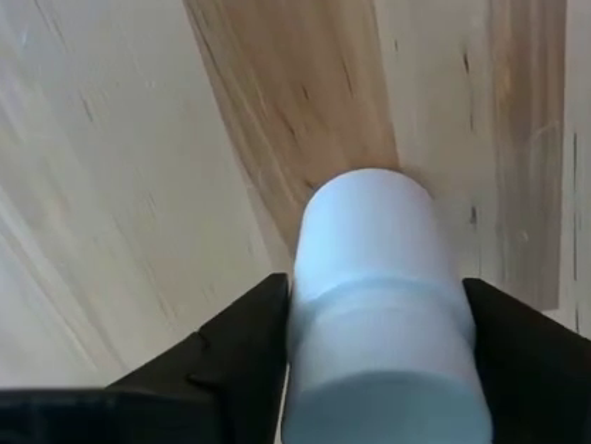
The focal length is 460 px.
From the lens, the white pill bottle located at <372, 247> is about 91 mm away.
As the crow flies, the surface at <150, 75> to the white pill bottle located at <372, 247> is 75 mm.
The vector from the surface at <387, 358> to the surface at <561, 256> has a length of 96 mm.
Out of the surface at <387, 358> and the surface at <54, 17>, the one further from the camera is the surface at <54, 17>.
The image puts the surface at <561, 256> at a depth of 136 mm.
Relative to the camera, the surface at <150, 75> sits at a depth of 123 mm.
